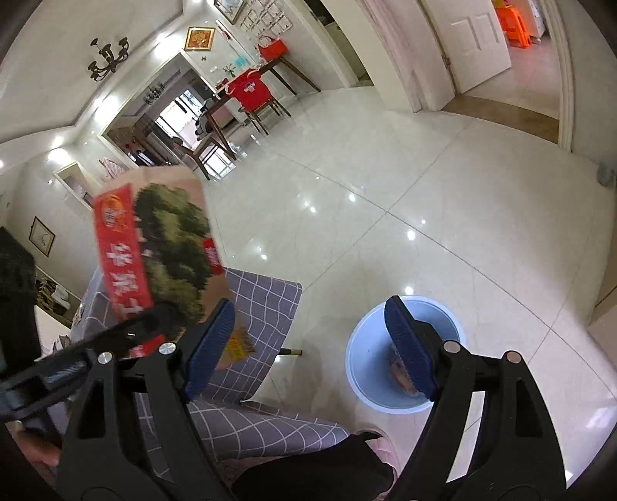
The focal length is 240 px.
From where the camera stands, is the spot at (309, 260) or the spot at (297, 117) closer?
Closer: the spot at (309, 260)
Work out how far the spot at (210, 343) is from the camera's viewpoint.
About 3.1 inches.
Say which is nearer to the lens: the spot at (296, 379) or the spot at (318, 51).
The spot at (296, 379) is the nearer one.
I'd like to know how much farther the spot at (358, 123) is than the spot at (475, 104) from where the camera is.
22.4 inches farther.
